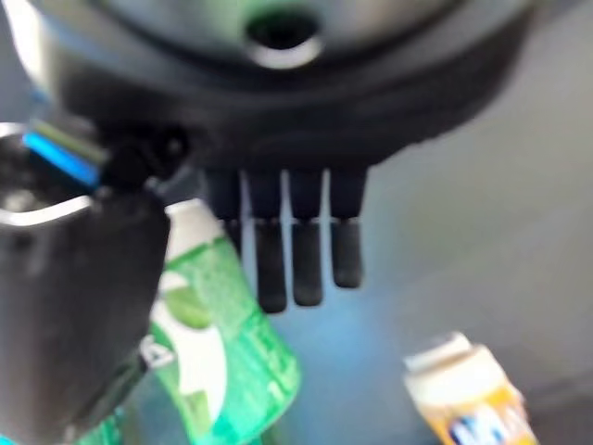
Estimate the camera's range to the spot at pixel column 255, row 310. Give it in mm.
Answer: approximately 105 millimeters
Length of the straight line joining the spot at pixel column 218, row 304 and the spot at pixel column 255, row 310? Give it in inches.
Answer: approximately 0.6 inches
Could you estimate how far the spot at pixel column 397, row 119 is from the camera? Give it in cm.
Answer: approximately 5.9 centimeters
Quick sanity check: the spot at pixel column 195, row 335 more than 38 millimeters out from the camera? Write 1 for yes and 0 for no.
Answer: 1
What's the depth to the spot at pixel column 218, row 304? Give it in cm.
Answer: approximately 9.7 centimeters
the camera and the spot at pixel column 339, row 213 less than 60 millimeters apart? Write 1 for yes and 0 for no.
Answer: 0
